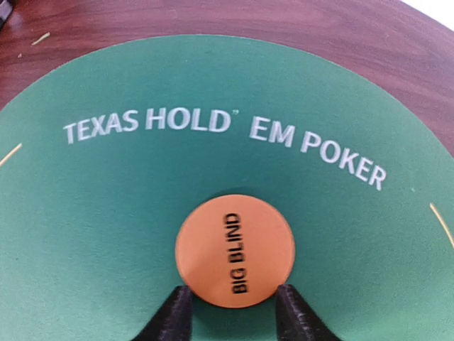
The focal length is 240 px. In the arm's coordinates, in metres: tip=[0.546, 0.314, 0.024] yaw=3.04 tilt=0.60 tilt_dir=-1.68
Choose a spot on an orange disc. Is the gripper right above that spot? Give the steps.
Orange disc: pixel (235, 247)
Spot straight below the gripper: (234, 297)
Gap right in the picture ≈ 0.001 m
Gap up in the picture ≈ 0.022 m
Picture right, in the arm's axes = (cos(yaw), sin(yaw)) = (cos(3.04), sin(3.04)) = (-0.995, 0.101)
Picture up, in the arm's axes = (-sin(yaw), cos(yaw)) = (-0.101, -0.995)
Move = gap right * picture right + gap up * picture up = 0.001 * (-0.995, 0.101) + 0.022 * (-0.101, -0.995) = (-0.003, -0.022) m
Goal = tip + move = (0.546, 0.314) + (-0.003, -0.022) = (0.543, 0.292) m
Distance to move = sqrt((-0.003)^2 + (-0.022)^2) = 0.022 m
Lined up (within 0.02 m)? 0.022 >= 0.02, so no
